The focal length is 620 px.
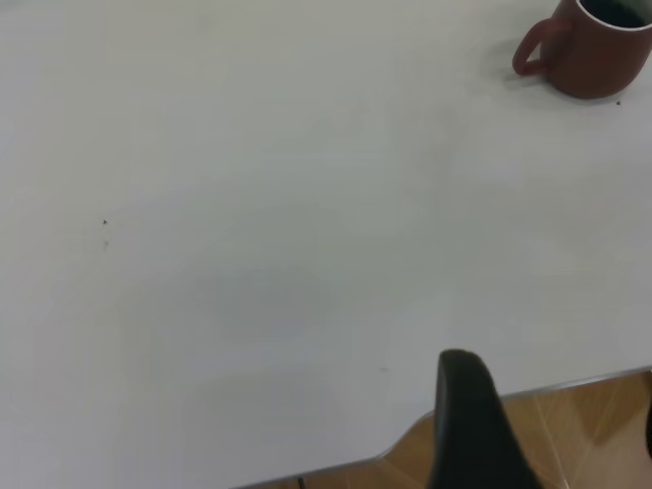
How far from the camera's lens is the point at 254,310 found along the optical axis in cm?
50.3

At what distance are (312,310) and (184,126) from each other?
219 mm

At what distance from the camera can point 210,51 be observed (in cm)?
62.3

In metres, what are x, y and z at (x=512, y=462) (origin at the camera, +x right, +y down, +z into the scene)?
(0.025, 0.029, 0.086)

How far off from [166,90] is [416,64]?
0.24 m

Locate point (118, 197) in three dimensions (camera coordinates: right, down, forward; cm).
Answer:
(-18.7, -4.8, 54.9)

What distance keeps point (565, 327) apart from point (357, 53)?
0.33 metres

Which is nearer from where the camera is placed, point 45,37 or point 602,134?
point 602,134

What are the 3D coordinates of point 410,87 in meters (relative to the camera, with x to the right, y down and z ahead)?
(0.074, -0.160, 0.605)

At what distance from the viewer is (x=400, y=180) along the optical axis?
557 mm

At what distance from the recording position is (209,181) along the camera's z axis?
0.56m

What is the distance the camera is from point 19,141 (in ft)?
1.88

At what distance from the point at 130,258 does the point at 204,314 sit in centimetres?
8.2

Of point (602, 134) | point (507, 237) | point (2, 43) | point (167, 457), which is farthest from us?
point (2, 43)

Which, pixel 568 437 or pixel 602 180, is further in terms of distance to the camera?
pixel 568 437

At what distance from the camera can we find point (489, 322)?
499mm

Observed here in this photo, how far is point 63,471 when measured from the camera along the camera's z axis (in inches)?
17.65

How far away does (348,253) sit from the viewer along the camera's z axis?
52.5 cm

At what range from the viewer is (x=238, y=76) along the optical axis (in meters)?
0.61

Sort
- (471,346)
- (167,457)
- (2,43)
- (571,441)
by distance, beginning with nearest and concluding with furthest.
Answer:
(167,457)
(471,346)
(2,43)
(571,441)

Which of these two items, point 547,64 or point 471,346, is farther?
point 547,64

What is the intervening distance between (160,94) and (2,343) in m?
0.26

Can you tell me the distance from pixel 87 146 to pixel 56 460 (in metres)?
0.28
